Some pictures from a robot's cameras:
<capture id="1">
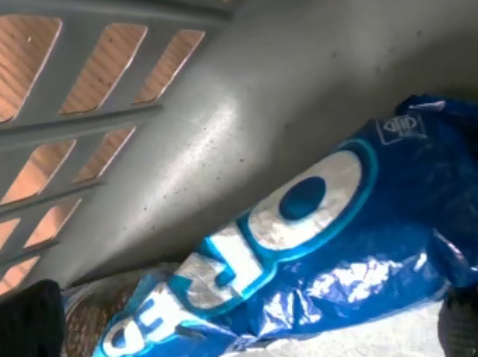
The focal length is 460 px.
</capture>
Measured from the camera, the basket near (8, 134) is 10.1 centimetres away.
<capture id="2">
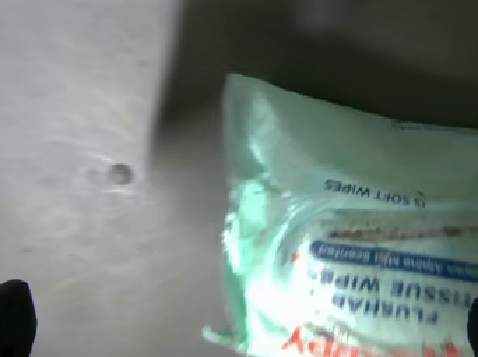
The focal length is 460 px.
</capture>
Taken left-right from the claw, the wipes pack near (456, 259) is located 4.7 centimetres to the right.
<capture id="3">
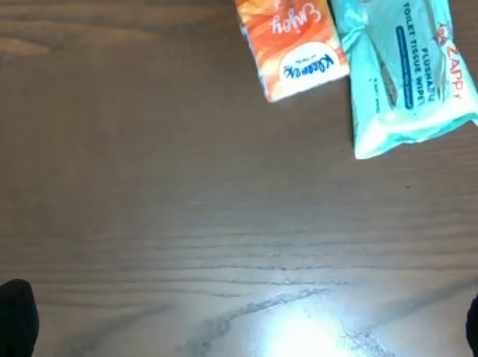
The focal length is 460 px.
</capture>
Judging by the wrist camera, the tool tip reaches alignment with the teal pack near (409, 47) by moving up.
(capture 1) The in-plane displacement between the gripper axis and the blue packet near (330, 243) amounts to 1.7 centimetres to the right and 1.5 centimetres up.
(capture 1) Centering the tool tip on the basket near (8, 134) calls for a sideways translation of 5.3 centimetres to the left.
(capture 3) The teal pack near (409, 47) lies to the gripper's right.
